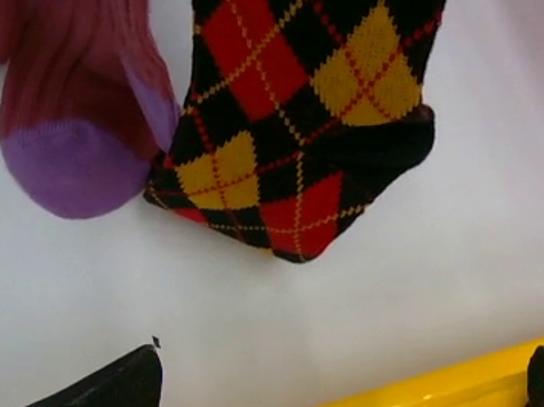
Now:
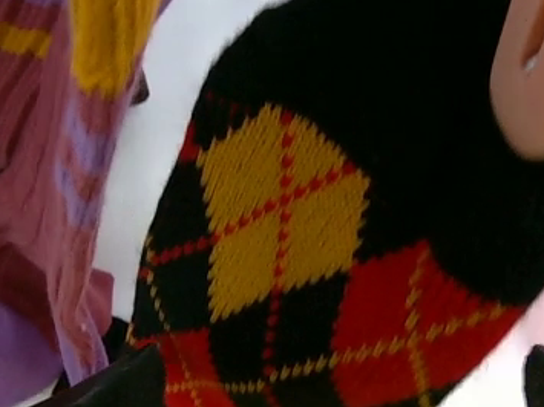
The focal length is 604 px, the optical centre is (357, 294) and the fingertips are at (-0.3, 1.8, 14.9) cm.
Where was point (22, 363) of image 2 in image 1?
[113, 165]
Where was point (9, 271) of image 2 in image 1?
[82, 88]
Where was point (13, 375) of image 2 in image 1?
[109, 177]
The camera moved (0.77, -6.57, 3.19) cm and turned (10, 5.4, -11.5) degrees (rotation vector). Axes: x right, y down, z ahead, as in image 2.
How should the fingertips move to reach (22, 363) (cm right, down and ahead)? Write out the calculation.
In image 1: (113, 165)
Lens distortion: small
Corrected for the turn = (113, 165) rotated by (-10, -5.4, 11.5) degrees = (74, 217)
Shift in y = 217 − 363 = -146 px
Pixels from centre = 217 − 294 = -77 px
Depth = (focal length × move down − pixels from centre × move ahead) / shift = (604 × (-6.57) − (-77) × 3.19) / (-146) = (-3968.28 − (-245.63)) / (-146) = -3722.65 / (-146) = 25.5 cm
Right of the camera ≈ -14.3 cm
Down from the camera ≈ 3.0 cm
From the fingertips = (right, down, depth) − fingertips = (-14.3, 3.0, 25.5) − (-0.3, 1.8, 14.9) = (-14.0, 1.2, 10.6) cm
Would the fingertips close on that exact spot? no
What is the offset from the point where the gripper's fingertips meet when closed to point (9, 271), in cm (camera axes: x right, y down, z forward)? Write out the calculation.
In image 1: (82, 88)
Lens distortion: small
Corrected for the turn = (82, 88) rotated by (-10, -5.4, 11.5) degrees = (63, 138)
Shift in y = 138 − 271 = -133 px
Pixels from centre = 138 − 294 = -156 px
Depth = (focal length × move down − pixels from centre × move ahead) / shift = (604 × (-6.57) − (-156) × 3.19) / (-133) = (-3968.28 − (-497.64)) / (-133) = -3470.64 / (-133) = 26.1 cm
Right of the camera ≈ -15.2 cm
Down from the camera ≈ -1.0 cm
From the fingertips = (right, down, depth) − fingertips = (-15.2, -1.0, 26.1) − (-0.3, 1.8, 14.9) = (-14.9, -2.8, 11.2) cm
Would the fingertips close on that exact spot? no
